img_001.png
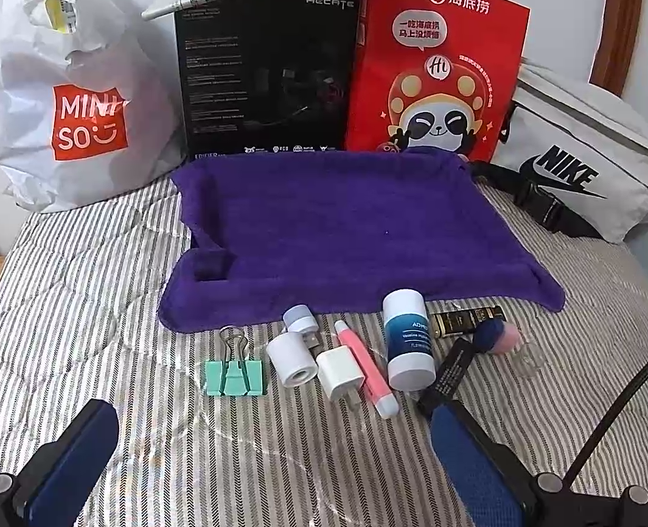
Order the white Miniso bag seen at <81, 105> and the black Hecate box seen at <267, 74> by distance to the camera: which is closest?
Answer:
The white Miniso bag.
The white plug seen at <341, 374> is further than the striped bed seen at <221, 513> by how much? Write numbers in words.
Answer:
Fifty-eight millimetres.
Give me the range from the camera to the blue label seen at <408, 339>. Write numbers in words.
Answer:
Two hundred sixty-five millimetres.
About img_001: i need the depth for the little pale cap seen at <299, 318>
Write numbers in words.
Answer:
Two hundred eighty-four millimetres.
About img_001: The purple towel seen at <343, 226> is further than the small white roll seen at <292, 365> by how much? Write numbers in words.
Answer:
One hundred forty-three millimetres.
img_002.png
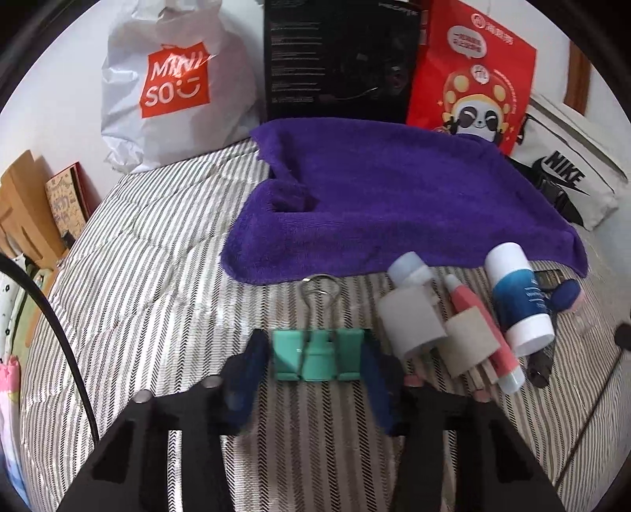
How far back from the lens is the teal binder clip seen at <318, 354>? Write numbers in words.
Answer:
One hundred eight millimetres.
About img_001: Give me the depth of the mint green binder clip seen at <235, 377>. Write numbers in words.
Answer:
Two hundred fifty-two millimetres.
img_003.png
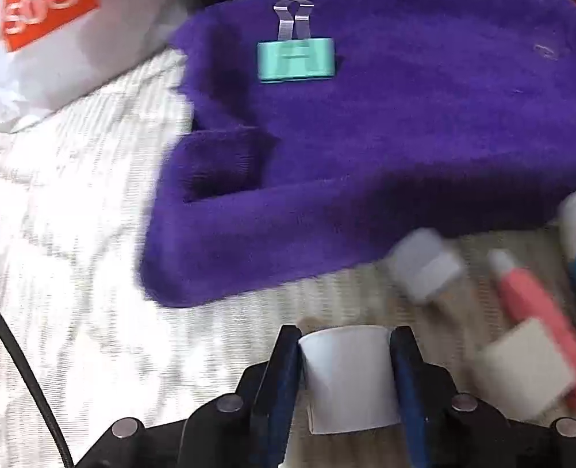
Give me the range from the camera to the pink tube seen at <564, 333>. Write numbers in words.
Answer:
Ninety-four millimetres.
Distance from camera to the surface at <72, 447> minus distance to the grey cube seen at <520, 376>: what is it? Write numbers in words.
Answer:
Thirty-one millimetres.
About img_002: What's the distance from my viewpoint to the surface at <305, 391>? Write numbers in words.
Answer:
One hundred four millimetres.
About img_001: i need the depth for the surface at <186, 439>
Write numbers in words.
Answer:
Two hundred twenty-four millimetres.
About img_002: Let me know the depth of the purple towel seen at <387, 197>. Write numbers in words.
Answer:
Two hundred seven millimetres.
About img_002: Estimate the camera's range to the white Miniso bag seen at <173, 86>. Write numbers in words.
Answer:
One hundred eighty millimetres.
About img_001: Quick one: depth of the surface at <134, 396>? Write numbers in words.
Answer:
Two hundred thirty-nine millimetres.
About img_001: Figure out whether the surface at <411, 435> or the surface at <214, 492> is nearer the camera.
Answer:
The surface at <214, 492>.
